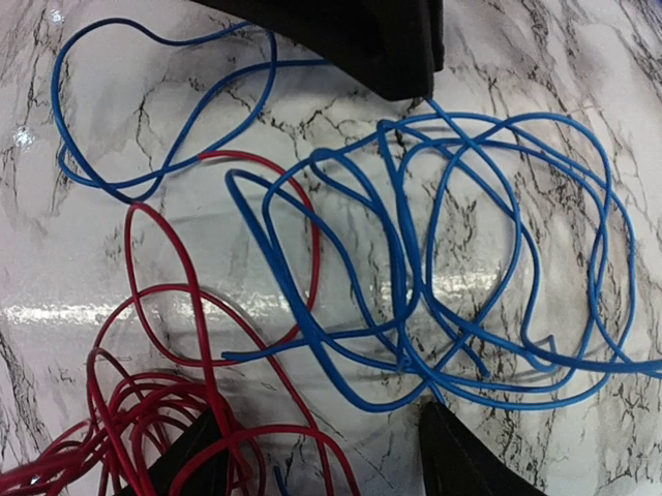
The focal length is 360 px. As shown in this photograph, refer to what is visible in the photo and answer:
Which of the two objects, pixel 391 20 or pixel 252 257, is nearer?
pixel 391 20

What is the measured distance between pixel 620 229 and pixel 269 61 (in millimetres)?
139

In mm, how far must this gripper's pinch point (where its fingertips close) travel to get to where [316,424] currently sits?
4

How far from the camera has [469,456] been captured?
0.064 metres

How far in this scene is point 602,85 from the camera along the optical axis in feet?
0.344

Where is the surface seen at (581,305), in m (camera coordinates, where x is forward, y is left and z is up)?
(0.096, -0.086, -0.020)

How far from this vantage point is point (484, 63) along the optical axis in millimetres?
107

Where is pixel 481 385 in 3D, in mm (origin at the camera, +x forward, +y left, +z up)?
(94, -48, -42)

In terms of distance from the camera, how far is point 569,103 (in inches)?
4.11

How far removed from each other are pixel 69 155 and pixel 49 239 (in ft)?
0.109

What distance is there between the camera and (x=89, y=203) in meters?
0.108

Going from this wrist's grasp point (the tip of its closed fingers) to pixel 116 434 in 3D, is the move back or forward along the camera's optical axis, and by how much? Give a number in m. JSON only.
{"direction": "back", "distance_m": 0.036}

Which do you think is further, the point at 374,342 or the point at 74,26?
the point at 74,26

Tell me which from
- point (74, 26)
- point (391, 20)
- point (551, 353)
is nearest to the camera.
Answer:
point (391, 20)

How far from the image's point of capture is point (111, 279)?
0.343 ft

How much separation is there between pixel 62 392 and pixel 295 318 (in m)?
0.096

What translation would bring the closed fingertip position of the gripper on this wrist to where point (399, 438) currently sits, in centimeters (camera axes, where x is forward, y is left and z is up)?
(0.1, -2.2, -0.6)

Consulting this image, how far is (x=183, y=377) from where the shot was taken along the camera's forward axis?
0.100m

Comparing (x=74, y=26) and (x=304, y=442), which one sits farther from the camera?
(x=74, y=26)

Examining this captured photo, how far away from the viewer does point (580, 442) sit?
90mm

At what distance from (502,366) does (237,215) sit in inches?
3.68

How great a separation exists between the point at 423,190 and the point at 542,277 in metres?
0.048

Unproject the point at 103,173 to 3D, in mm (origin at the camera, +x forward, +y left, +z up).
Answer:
(109, 78, 26)

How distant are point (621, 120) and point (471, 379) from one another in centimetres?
11.9

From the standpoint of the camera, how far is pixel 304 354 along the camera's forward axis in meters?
0.099

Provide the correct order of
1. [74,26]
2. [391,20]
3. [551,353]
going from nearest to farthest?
[391,20] < [551,353] < [74,26]

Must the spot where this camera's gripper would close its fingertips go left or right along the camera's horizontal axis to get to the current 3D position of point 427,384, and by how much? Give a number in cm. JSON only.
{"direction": "right", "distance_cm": 2.9}
